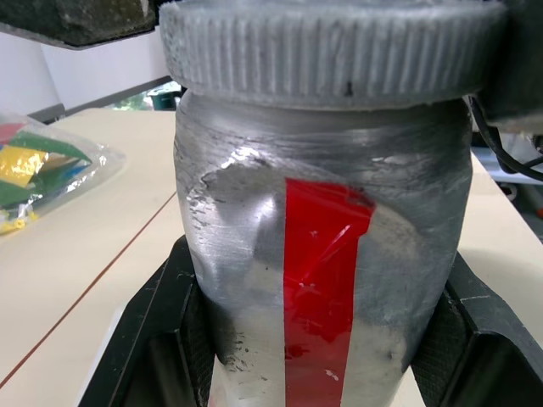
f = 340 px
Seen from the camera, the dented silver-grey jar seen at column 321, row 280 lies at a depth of 0.055 meters.
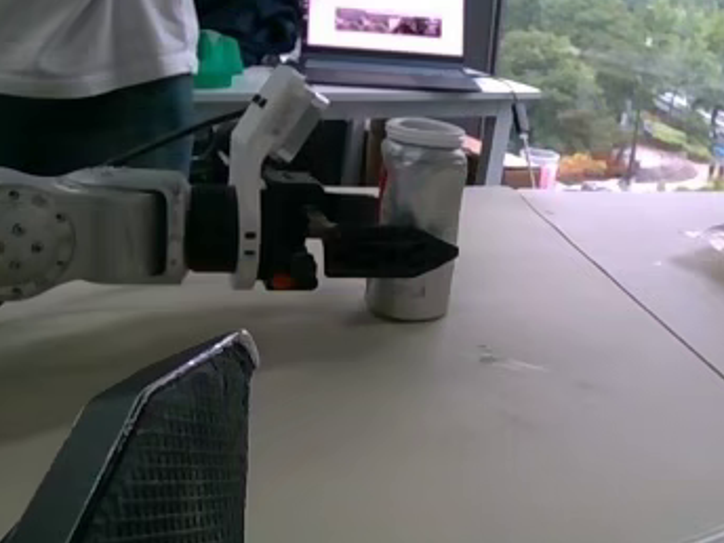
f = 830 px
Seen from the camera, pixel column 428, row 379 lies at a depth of 0.406 meters.
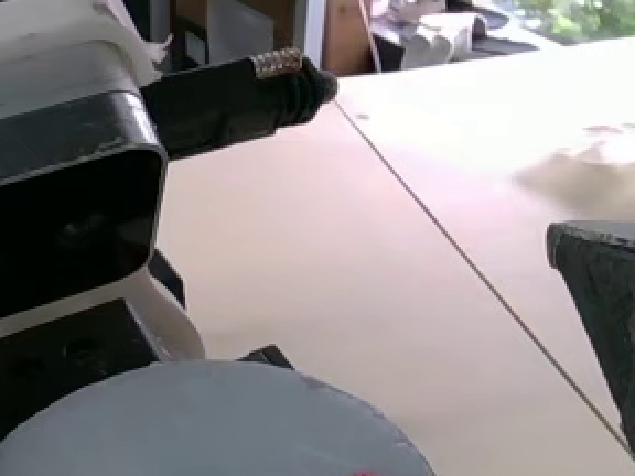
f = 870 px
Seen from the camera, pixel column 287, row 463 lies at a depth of 0.082 meters.
